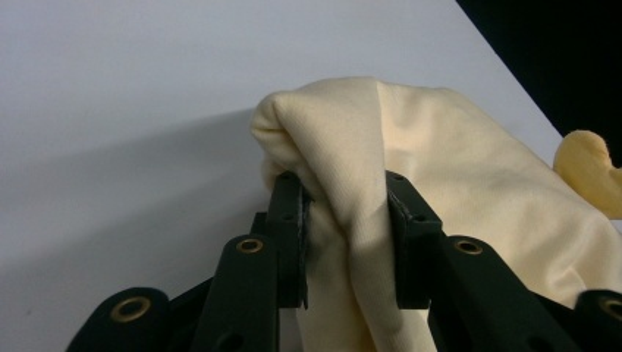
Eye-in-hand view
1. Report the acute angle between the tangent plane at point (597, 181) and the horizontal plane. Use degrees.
82
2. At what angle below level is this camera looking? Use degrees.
49
